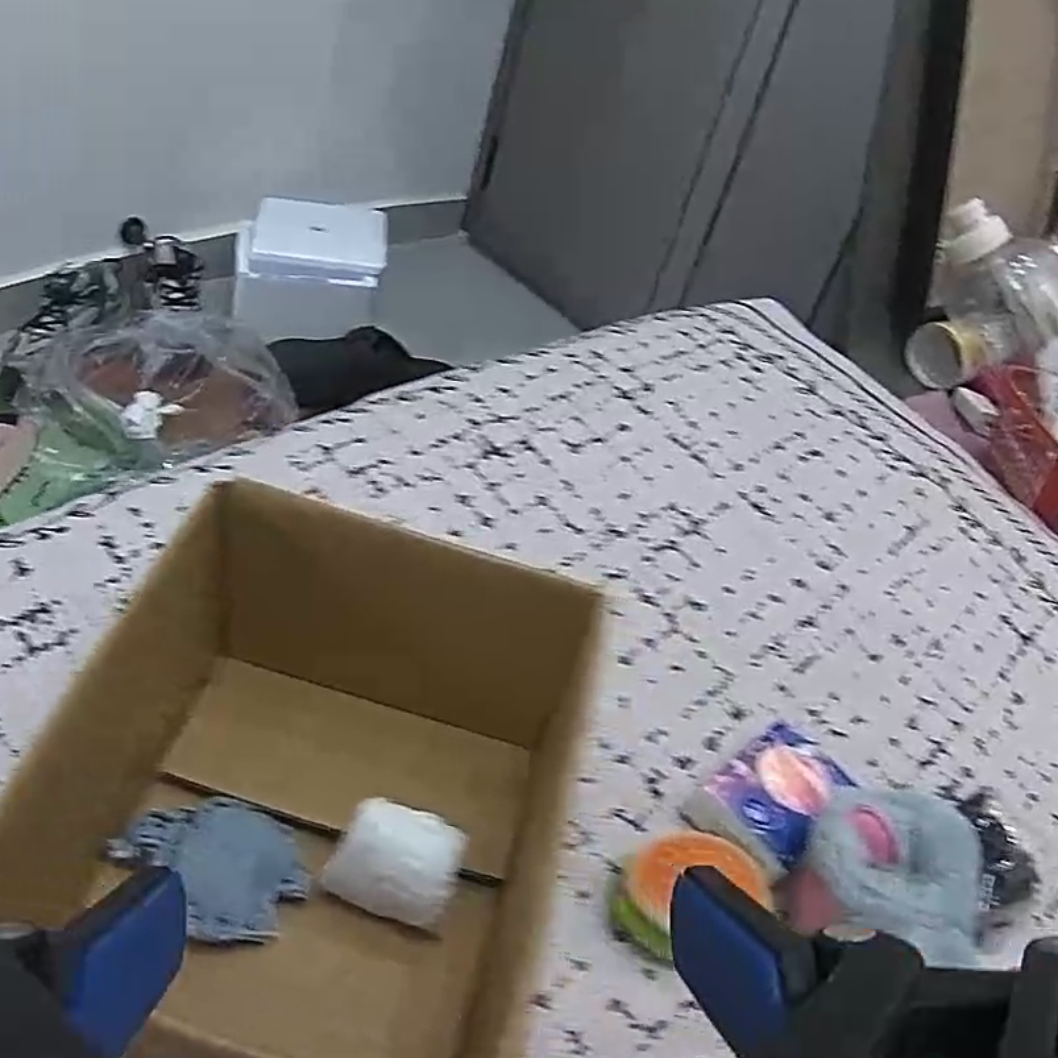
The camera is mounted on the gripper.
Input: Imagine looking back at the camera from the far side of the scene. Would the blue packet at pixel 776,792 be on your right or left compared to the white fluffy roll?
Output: left
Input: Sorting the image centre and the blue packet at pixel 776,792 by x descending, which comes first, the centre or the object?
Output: the object
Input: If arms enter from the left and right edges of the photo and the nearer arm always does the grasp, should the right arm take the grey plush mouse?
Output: yes
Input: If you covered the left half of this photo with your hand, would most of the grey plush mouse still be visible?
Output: yes
